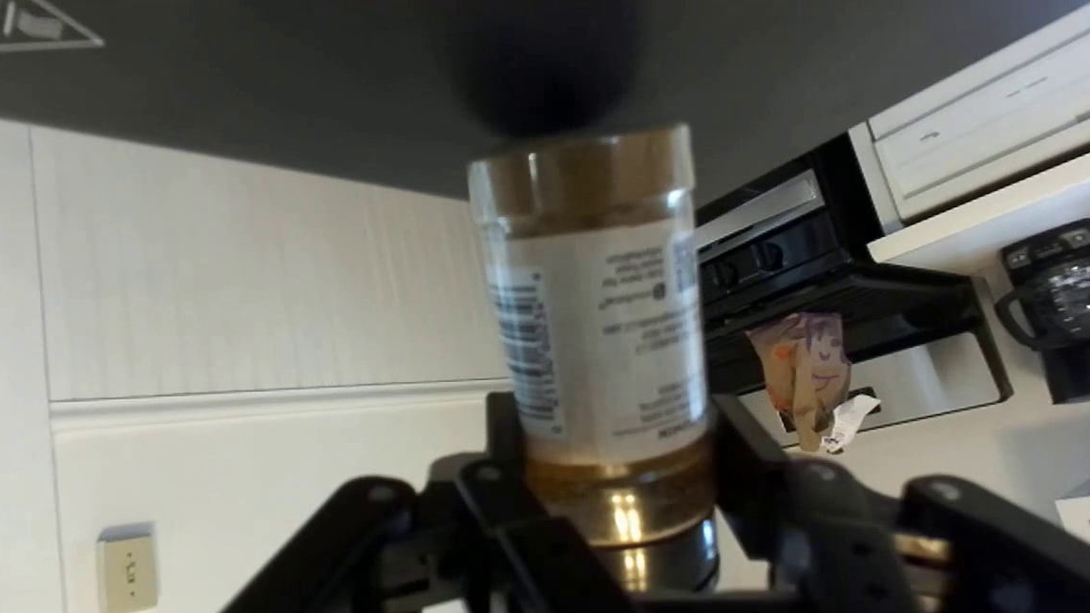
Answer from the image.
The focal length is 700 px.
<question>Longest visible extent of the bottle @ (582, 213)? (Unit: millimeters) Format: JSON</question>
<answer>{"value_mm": 78}</answer>
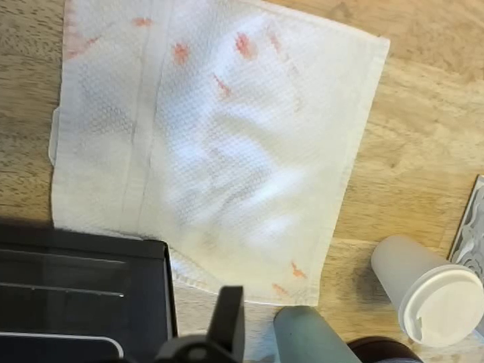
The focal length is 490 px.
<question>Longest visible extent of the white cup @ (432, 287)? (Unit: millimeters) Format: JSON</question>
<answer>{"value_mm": 119}</answer>
